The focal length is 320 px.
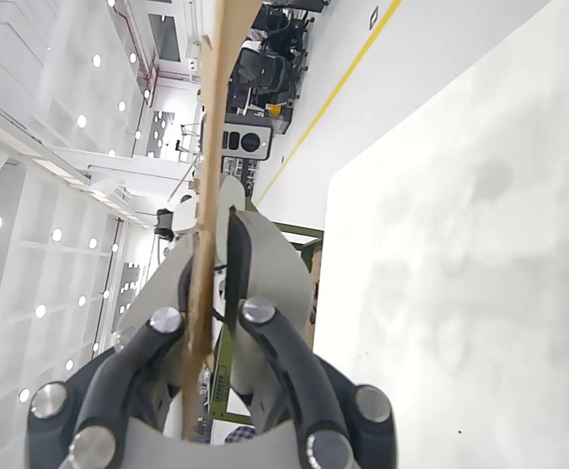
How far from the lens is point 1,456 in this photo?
343.6 cm

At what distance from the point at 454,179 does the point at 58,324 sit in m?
6.188

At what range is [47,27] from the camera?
11.876 feet

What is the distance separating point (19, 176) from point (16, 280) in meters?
1.484

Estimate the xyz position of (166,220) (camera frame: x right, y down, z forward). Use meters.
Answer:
(-0.092, -0.011, 0.230)

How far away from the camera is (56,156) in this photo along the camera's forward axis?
148.42 inches

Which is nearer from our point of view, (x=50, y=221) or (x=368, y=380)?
(x=368, y=380)

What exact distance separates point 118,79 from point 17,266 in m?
4.111

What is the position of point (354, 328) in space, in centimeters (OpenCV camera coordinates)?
(10.9, 15.1, 52.5)

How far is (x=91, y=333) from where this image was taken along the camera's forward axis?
5.666 meters

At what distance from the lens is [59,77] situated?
406.1 centimetres

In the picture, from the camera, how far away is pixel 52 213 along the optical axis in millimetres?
4380

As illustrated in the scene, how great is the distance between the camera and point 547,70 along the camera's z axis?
0.269 metres

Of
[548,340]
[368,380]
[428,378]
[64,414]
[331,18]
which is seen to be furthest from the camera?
[331,18]

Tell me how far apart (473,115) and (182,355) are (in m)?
0.379

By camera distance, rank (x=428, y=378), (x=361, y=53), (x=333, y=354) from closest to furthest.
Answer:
(x=428, y=378), (x=333, y=354), (x=361, y=53)

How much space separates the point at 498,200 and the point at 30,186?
209.23 inches

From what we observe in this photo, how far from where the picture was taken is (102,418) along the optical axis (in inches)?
2.23

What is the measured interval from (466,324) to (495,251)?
0.074 m

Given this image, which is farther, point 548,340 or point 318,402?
point 548,340

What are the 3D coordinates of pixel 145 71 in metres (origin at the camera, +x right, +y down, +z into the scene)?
(-2.990, -3.552, 6.263)

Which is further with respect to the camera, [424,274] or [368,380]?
[368,380]

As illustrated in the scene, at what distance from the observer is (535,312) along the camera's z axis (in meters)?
0.259
